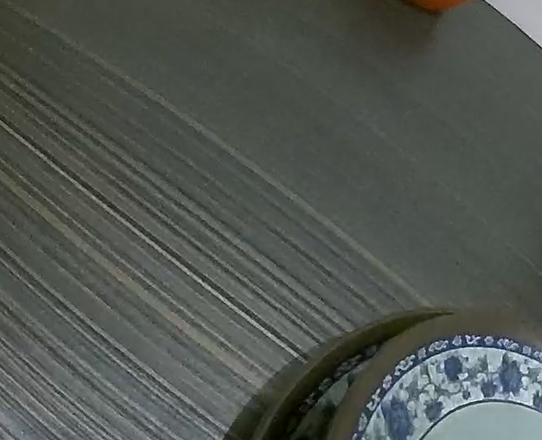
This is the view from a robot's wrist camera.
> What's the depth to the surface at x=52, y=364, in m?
0.151 m, roughly.
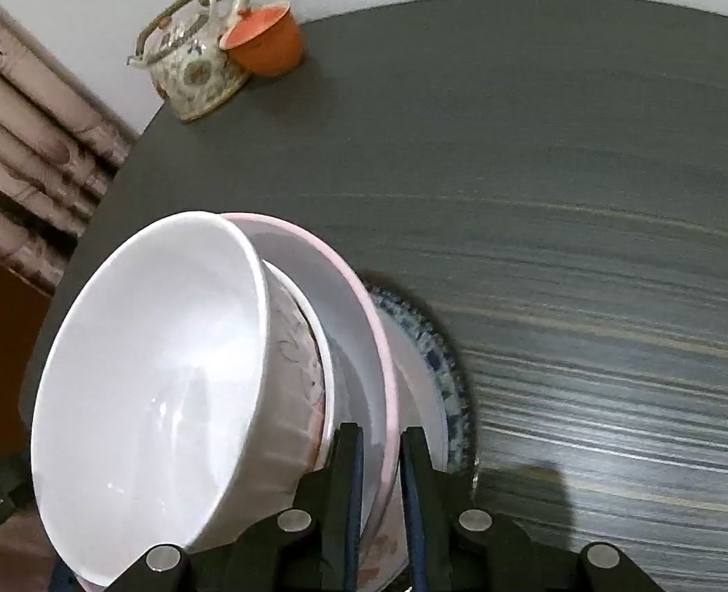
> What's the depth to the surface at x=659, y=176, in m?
0.211 m, roughly.
